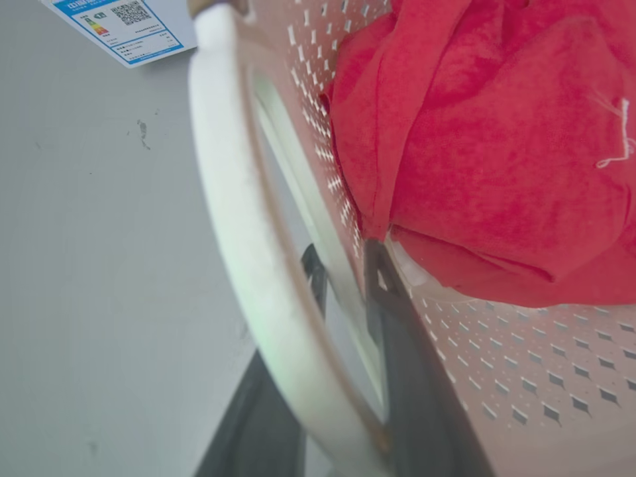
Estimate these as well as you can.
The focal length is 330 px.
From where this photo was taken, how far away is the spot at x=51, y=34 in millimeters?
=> Roughly 479 mm from the viewpoint.
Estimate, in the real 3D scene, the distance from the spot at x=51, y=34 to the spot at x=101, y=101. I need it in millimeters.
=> Roughly 178 mm.
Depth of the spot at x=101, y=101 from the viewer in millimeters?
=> Maybe 424 mm.
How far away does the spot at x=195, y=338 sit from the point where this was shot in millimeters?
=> Roughly 441 mm.
